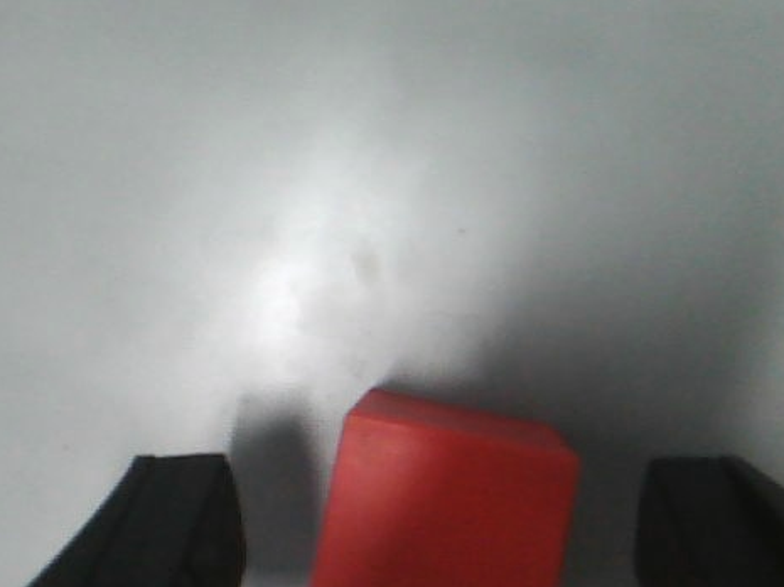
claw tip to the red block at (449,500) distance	0.3 centimeters
